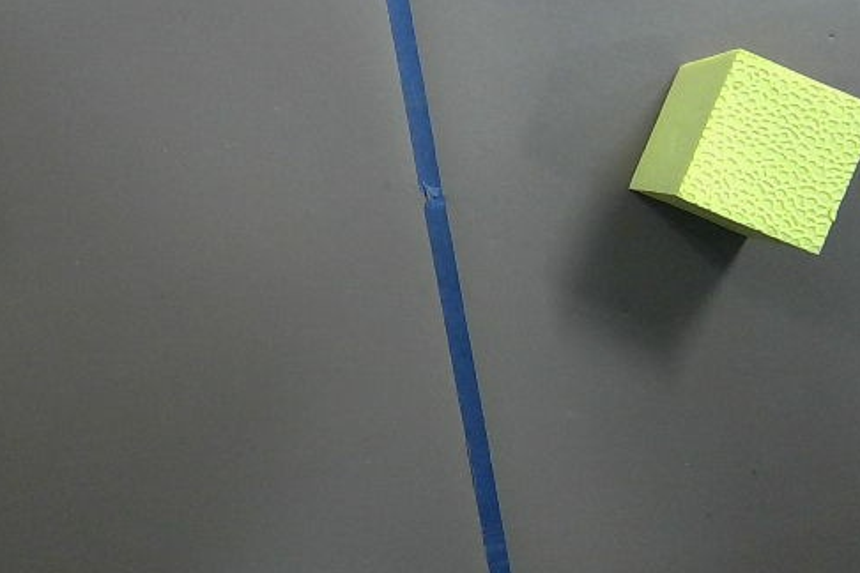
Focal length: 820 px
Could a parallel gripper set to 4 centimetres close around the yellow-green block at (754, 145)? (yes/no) no
